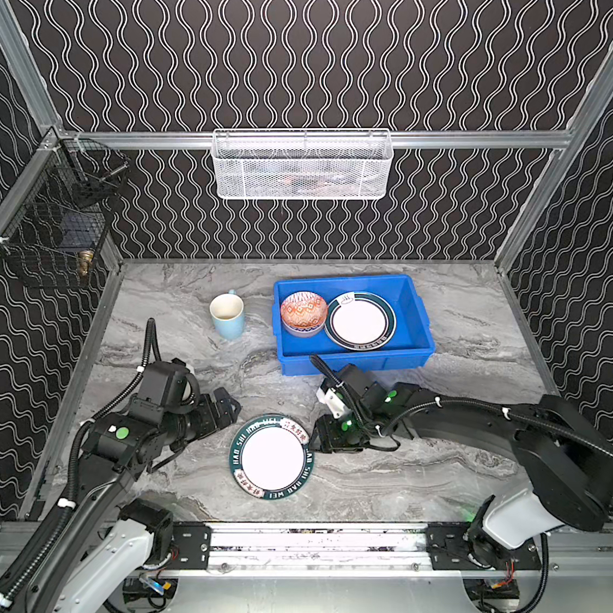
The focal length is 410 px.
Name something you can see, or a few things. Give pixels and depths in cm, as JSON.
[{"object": "green rim lettered plate", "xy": [272, 456], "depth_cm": 85.8}, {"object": "white wire mesh basket", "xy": [334, 173], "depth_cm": 97.2}, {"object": "metal base rail", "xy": [439, 550], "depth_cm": 75.2}, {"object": "black wire basket", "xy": [53, 233], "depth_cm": 95.4}]
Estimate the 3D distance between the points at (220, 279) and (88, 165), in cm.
44.0
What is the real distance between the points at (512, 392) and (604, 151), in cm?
56.7
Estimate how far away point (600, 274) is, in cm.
86.3
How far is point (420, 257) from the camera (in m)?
1.260
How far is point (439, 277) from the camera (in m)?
1.200
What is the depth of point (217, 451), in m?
0.876
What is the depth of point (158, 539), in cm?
66.0
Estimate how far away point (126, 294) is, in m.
1.149
